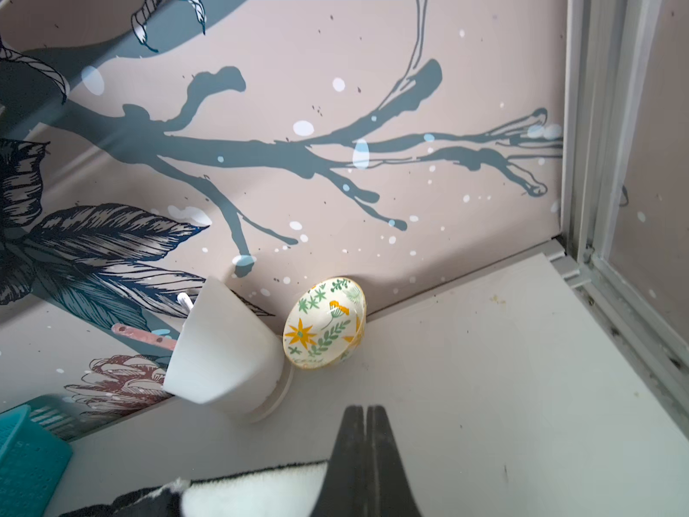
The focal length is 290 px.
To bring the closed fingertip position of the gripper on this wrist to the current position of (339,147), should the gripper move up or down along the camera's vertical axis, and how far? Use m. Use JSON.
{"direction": "up", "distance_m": 0.161}

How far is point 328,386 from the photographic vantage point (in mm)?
379

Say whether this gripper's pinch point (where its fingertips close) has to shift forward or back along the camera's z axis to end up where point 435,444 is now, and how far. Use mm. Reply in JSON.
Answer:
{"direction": "forward", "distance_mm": 192}

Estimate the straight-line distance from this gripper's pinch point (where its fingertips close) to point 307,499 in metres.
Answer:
0.027

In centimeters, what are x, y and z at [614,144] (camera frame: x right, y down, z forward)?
(26.1, -10.2, 26.3)

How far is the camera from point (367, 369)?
36.8 centimetres

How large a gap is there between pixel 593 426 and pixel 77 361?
699 millimetres

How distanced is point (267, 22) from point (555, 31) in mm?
249

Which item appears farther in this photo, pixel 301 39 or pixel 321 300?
pixel 321 300

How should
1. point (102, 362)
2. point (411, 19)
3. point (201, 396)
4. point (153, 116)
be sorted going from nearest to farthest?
point (411, 19), point (153, 116), point (201, 396), point (102, 362)

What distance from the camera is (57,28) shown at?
0.799 ft

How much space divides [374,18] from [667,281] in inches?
14.31

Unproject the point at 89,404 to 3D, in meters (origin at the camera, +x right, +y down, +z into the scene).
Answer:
(-0.473, 0.253, 0.571)

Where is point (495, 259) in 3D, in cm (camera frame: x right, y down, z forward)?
(21.7, 0.1, 40.0)

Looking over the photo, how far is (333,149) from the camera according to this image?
1.023 feet

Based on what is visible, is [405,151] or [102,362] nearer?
[405,151]

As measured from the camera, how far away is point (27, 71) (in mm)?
260

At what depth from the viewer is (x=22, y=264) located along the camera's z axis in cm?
38.1

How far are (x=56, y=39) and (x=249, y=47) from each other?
0.153 m

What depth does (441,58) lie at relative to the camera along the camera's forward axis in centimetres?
25.8

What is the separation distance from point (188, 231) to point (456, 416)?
36.4 centimetres

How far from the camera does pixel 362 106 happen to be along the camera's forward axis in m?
0.285

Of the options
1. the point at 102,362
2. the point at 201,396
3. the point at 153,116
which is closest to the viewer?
the point at 153,116

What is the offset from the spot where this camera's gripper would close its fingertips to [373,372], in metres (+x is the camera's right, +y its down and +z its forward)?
(0.031, 0.083, 0.268)

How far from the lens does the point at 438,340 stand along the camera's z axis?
13.73 inches

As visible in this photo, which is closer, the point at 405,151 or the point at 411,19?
the point at 411,19

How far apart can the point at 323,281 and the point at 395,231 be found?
0.410ft
